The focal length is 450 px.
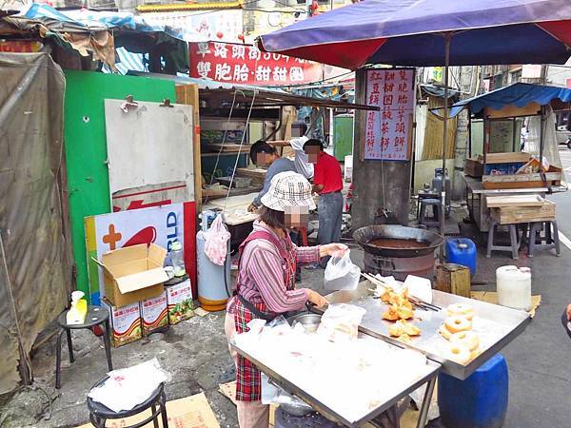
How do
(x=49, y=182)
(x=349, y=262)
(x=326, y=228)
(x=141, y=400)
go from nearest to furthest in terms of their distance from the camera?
1. (x=141, y=400)
2. (x=349, y=262)
3. (x=49, y=182)
4. (x=326, y=228)

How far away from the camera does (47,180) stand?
4211mm

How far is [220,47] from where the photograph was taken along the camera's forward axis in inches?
371

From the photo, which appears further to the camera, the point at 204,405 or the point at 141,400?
the point at 204,405

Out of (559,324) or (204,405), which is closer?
(204,405)

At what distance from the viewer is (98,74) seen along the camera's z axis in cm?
486

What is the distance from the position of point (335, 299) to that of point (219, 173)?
21.9 feet

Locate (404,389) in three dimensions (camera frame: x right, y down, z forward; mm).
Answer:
(559, 822, 2084)

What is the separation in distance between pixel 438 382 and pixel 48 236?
12.2 feet

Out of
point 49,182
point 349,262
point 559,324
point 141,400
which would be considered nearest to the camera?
point 141,400

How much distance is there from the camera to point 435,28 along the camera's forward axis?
4211mm

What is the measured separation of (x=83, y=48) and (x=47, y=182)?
1.35 metres

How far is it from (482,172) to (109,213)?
26.2 ft

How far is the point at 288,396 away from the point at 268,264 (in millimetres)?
752

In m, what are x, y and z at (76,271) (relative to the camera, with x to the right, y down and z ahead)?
(-2.27, 0.62, 4.83)

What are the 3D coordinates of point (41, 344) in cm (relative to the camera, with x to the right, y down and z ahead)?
(-252, 135, 461)

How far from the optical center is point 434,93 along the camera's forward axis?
42.5 feet

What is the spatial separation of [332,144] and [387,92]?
36.0 ft

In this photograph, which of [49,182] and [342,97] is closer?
[49,182]

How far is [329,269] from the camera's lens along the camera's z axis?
10.7ft

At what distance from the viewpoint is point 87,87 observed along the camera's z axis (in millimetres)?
4762

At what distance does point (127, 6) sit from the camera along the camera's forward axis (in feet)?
65.4

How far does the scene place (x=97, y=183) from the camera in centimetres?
495
